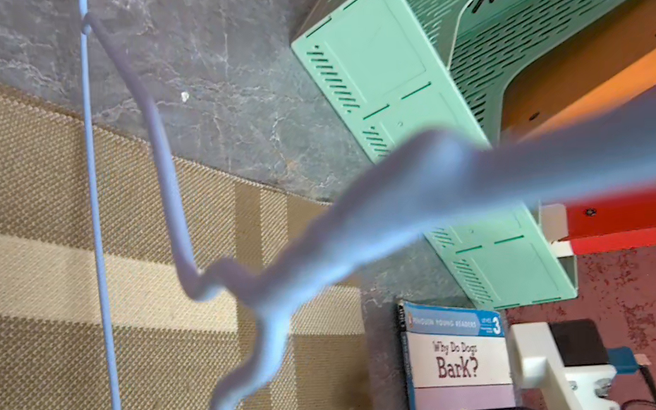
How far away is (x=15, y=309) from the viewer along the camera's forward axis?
166 mm

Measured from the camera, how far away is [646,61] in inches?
14.32

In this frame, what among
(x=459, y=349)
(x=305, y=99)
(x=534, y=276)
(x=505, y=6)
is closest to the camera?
(x=305, y=99)

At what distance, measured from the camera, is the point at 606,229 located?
0.456 m

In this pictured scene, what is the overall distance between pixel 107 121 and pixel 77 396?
0.131 meters

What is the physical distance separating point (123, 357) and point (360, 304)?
19.1 cm

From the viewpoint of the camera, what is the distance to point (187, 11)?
30.9cm

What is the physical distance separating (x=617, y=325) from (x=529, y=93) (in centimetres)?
28.8

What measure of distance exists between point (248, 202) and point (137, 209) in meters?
0.080

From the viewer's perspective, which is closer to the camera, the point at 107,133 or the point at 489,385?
the point at 107,133

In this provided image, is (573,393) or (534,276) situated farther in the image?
(534,276)

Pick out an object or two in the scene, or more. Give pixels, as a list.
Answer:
- thin light-blue wire hanger (101, 282)

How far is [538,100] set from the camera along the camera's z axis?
433 mm

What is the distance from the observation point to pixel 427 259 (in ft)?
1.580

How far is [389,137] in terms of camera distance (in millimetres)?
426

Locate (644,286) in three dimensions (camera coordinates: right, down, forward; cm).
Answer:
(32.6, 8.5, 58.1)

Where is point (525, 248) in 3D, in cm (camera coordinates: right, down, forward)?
(16.8, 3.8, 46.6)

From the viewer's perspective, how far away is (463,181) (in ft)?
0.230
